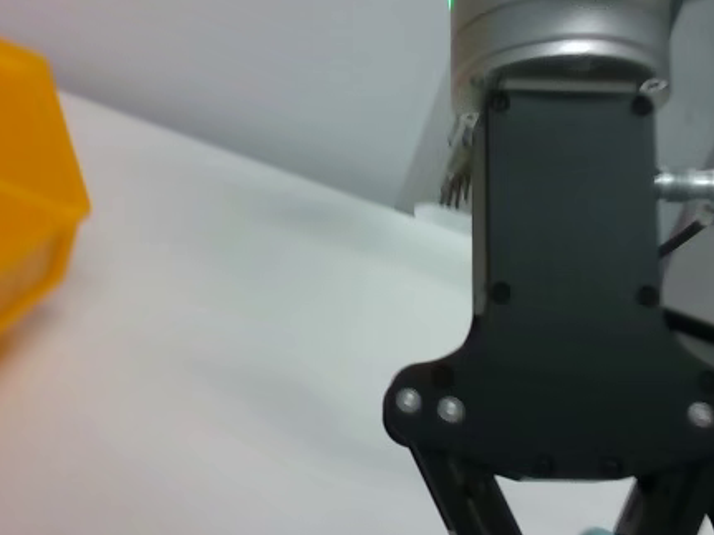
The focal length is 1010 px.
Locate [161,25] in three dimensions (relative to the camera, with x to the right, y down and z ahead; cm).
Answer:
(-15.3, -19.0, 80.3)

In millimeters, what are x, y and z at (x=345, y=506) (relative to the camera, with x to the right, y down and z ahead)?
(-5, 105, 441)

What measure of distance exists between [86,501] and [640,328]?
25.1 cm

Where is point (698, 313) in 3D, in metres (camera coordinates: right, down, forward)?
(0.898, 0.122, 2.634)

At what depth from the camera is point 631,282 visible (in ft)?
0.73

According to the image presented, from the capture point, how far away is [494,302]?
0.732ft

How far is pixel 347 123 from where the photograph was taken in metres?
0.82

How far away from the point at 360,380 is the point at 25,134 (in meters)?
0.21

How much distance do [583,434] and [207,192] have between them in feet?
1.72

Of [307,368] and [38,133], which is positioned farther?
[307,368]

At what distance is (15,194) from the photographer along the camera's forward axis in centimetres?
46.9

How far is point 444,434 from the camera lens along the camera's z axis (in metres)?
0.22

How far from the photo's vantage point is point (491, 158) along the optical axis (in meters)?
0.23

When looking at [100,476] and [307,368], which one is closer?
[100,476]

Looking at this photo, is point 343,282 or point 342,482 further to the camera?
point 343,282

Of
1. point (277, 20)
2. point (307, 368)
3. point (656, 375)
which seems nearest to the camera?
point (656, 375)

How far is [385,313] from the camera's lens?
62.7 centimetres

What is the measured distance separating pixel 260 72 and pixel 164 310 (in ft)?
1.06

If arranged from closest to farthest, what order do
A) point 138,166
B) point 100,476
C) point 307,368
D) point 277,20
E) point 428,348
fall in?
point 100,476, point 307,368, point 428,348, point 138,166, point 277,20

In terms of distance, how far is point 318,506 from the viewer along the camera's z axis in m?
0.43

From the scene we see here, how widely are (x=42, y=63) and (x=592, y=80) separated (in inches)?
11.82

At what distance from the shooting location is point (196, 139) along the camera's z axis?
0.83 m

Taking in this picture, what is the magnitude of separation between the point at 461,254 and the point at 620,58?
54.3cm
